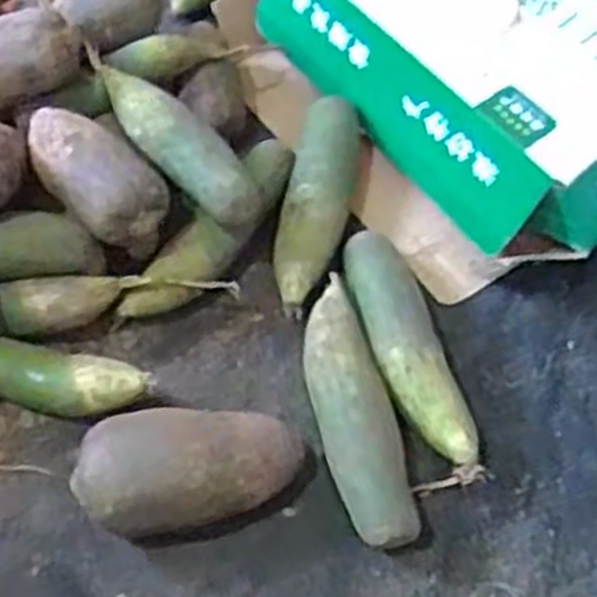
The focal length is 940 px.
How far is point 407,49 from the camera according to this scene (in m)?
0.819

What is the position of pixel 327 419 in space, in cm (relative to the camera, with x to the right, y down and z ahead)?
(1.9, 8.9, 71.1)

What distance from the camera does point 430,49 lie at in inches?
31.89

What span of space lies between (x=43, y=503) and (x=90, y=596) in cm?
7.9

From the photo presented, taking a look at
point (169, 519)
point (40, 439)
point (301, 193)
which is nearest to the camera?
point (169, 519)

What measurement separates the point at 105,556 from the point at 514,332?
37.0 centimetres

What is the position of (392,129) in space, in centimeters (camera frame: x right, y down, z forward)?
(7.9, -14.9, 84.8)

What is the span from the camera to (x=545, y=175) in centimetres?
74.4

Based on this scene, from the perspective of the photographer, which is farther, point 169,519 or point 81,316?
point 81,316

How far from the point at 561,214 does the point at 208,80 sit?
326 millimetres

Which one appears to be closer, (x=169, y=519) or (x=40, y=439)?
(x=169, y=519)

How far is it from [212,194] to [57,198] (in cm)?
13.1

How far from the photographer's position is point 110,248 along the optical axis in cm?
76.2

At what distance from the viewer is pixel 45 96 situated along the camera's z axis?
0.789 m

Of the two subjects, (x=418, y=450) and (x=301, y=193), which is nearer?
(x=418, y=450)

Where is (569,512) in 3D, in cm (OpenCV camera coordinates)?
(19.2, 15.5, 72.9)

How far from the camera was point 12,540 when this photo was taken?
69.4 cm

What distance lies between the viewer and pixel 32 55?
30.18 inches

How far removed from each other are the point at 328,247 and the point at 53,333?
0.781 feet

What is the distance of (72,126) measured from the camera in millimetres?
743

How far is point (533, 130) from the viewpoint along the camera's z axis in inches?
29.96

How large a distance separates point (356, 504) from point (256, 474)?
2.84 inches

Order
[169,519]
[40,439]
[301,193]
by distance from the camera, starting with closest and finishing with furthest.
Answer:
[169,519], [40,439], [301,193]
